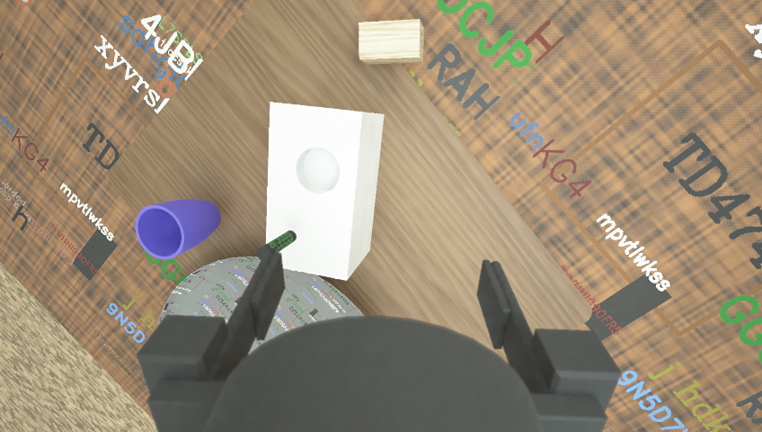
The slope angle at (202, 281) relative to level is 32°.
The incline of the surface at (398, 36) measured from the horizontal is 0°.
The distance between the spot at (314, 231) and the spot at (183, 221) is 12cm.
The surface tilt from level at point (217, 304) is 0°.
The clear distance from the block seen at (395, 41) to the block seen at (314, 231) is 4cm.
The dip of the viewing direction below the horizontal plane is 72°.
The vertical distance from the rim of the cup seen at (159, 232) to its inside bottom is 6cm.
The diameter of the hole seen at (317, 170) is 3cm.
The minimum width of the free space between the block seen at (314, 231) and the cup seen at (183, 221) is 8cm.
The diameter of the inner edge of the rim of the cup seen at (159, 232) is 4cm.
